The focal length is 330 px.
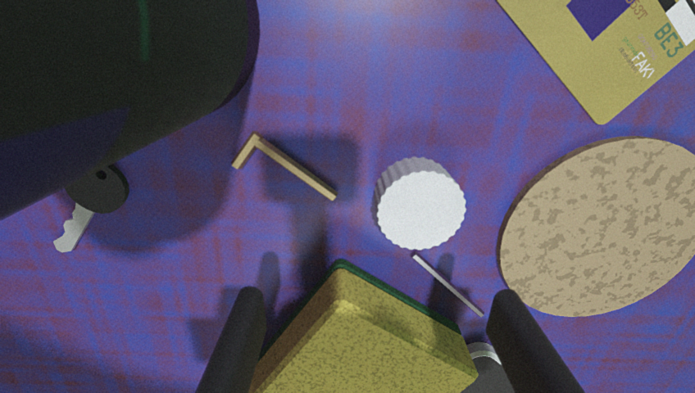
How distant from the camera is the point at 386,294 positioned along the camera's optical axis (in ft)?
0.47

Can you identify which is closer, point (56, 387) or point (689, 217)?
point (689, 217)

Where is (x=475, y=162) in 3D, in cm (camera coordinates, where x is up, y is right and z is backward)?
(1.3, 4.9, -12.7)

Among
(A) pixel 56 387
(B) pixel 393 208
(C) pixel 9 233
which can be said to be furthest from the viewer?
(A) pixel 56 387

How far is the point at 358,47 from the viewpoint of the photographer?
0.11 meters

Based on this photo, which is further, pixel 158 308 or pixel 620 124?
pixel 158 308

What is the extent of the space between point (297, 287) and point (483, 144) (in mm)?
100

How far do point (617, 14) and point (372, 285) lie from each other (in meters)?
0.13

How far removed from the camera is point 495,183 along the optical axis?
0.430 ft

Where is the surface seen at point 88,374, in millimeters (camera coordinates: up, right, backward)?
(-93, -135, -172)

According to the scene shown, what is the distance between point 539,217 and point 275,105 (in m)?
0.11

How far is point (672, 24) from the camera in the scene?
0.353 feet

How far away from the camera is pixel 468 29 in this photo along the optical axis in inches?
4.26

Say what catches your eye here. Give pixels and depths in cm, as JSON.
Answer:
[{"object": "sponge", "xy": [363, 342], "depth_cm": 12.7}, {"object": "hex key", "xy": [283, 160], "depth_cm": 12.2}, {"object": "coaster", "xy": [601, 227], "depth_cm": 13.5}, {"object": "cap", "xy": [418, 203], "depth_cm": 11.7}]

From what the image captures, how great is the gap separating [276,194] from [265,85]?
0.135 feet

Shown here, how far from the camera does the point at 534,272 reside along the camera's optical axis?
14.4 centimetres

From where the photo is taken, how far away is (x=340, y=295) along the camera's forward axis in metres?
0.12

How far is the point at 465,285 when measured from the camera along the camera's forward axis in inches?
5.97
